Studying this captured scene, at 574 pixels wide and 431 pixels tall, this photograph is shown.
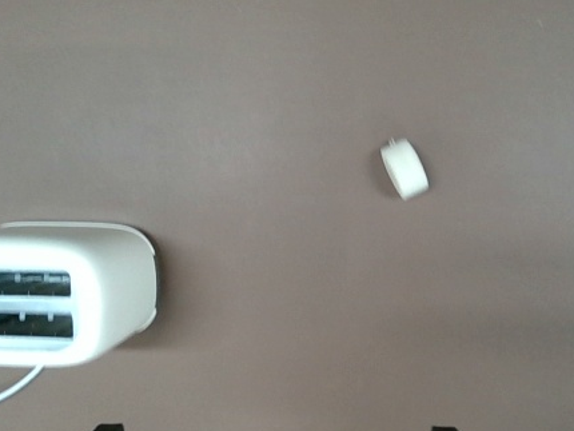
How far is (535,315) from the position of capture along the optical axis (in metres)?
0.612

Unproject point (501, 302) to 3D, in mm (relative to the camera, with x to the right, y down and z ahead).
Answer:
(263, 106, 616)

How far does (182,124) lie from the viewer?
646 mm

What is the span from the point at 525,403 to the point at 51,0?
76.4cm

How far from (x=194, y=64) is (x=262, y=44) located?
3.35 inches

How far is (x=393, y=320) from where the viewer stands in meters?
0.630

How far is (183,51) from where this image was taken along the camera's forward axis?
642 mm

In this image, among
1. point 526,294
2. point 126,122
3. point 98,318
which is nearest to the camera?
point 98,318

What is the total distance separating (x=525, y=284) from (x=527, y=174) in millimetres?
133

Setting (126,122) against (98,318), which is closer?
(98,318)

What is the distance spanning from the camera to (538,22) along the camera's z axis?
23.54 inches

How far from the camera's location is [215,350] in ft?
2.150

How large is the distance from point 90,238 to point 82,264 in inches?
2.74

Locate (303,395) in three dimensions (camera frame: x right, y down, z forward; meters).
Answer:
(0.022, 0.232, 0.646)

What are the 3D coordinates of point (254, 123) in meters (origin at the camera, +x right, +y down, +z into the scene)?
(-0.039, -0.109, 0.637)

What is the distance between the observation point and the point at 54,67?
660 mm

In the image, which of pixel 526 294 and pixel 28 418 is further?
pixel 28 418

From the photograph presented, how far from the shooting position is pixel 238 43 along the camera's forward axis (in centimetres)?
63.5

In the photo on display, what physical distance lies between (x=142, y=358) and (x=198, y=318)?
94 millimetres

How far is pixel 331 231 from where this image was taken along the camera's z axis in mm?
634

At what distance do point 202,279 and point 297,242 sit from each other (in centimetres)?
12.9

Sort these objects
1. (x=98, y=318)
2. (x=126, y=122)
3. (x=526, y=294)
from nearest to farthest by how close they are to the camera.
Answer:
1. (x=98, y=318)
2. (x=526, y=294)
3. (x=126, y=122)

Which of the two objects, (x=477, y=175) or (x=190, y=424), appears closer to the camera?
(x=477, y=175)
